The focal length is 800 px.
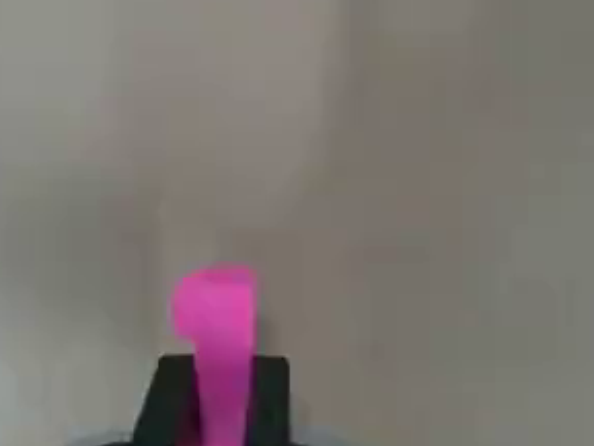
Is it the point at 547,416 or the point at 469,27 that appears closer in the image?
the point at 469,27

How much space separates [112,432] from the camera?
0.644ft

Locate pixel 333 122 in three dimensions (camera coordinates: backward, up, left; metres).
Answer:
(-0.182, 0.023, -0.008)

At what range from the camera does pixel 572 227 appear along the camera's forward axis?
19.0cm

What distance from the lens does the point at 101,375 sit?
0.634 ft

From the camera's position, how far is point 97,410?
0.195 meters

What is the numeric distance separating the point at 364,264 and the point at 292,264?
0.017 metres

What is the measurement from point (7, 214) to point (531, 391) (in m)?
0.132

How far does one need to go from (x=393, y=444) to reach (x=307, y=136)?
3.09 inches

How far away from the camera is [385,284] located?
0.628 ft

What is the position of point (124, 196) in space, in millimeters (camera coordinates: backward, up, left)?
(-184, 6, 40)

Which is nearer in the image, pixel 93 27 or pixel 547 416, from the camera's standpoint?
pixel 93 27

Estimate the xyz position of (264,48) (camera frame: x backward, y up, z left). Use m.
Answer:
(-0.178, 0.040, 0.008)

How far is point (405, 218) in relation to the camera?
188mm

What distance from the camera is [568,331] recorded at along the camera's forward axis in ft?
0.643

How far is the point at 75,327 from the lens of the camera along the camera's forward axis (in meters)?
0.190

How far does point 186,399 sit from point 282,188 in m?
0.063

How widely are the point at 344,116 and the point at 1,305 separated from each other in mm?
92

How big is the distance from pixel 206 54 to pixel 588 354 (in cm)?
11.6

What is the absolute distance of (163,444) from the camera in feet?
0.396

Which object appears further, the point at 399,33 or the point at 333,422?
the point at 333,422
